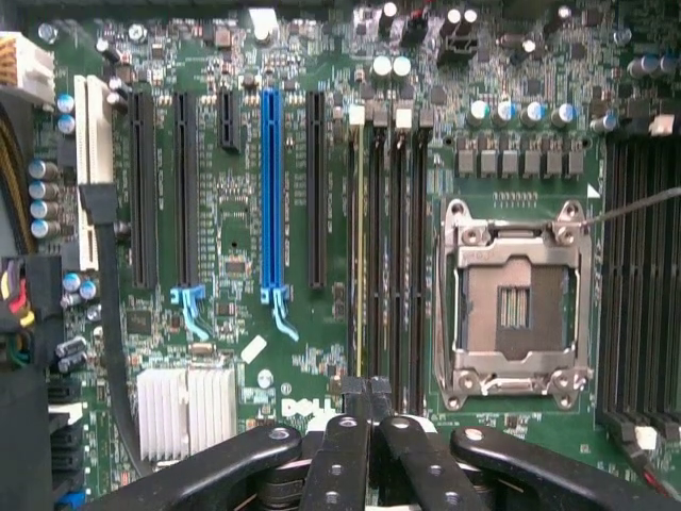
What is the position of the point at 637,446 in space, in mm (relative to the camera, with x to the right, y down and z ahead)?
(138, 86, 192)

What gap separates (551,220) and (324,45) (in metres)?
0.139

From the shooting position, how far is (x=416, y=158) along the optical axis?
0.199 meters

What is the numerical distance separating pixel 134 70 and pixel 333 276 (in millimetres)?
137

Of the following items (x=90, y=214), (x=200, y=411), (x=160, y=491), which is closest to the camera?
(x=160, y=491)

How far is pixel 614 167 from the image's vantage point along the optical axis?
0.649 ft

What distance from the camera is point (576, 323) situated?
0.205m

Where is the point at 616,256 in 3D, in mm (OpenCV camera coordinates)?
(136, -2, 203)

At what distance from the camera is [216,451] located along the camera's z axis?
0.297 feet

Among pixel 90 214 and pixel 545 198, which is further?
pixel 545 198

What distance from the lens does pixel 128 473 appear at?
0.210 metres

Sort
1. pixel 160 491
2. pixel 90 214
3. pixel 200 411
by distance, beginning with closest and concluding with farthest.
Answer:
pixel 160 491 → pixel 90 214 → pixel 200 411

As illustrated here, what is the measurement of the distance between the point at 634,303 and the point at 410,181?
5.00 inches

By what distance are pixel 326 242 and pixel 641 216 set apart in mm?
154

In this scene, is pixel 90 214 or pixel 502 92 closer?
pixel 90 214

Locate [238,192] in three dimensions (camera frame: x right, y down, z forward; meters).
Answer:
(-0.048, -0.033, 0.202)

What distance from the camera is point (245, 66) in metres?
0.198

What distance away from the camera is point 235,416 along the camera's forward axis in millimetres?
205

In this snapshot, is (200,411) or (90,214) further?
(200,411)

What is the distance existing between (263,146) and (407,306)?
0.333 ft

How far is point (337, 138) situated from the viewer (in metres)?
0.200

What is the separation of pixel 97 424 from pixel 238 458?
16.1cm

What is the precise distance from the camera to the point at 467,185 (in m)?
0.202
